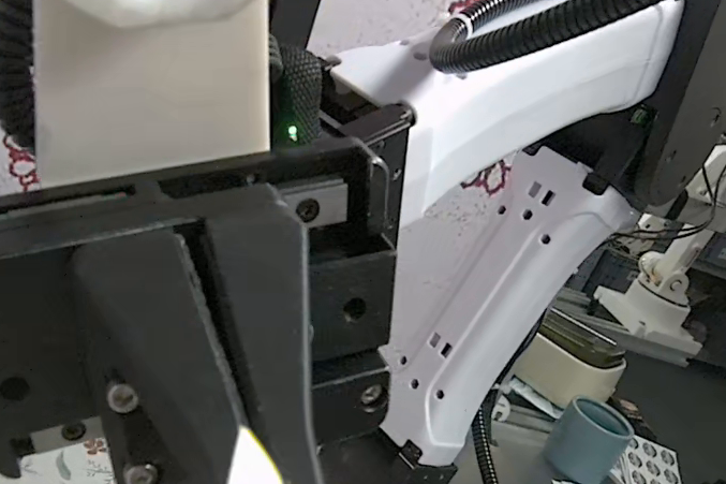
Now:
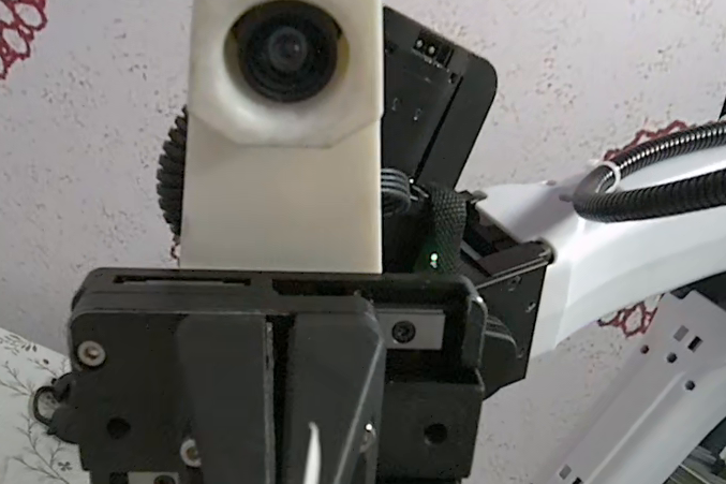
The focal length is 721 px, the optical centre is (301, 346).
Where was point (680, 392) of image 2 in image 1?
[536, 247]
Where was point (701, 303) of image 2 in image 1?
[551, 157]
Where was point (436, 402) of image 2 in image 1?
moved
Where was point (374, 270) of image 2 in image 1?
moved
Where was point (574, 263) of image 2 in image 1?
moved
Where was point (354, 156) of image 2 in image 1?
moved
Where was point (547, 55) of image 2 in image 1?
out of view
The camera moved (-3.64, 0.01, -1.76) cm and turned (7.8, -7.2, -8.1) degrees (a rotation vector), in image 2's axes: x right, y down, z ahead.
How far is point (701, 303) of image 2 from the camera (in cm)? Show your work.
Match in image 1: (551, 157)
Lens distortion: small, but non-square pixels can throw off triangulation
Estimated depth ≈ 40.8 cm
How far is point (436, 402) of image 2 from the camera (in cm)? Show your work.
Match in image 1: it moved, so can't triangulate
Estimated depth ≈ 15.5 cm
